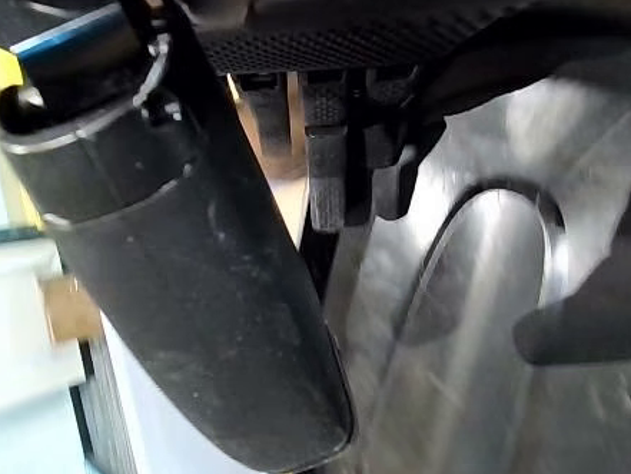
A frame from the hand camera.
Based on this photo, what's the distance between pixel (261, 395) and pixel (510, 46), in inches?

3.8 in

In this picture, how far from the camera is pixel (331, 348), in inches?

3.2 in

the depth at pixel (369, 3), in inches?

2.1 in

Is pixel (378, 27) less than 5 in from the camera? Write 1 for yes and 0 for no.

1

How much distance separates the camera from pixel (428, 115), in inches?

4.2 in

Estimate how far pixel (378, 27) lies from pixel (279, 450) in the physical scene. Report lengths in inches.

2.9 in

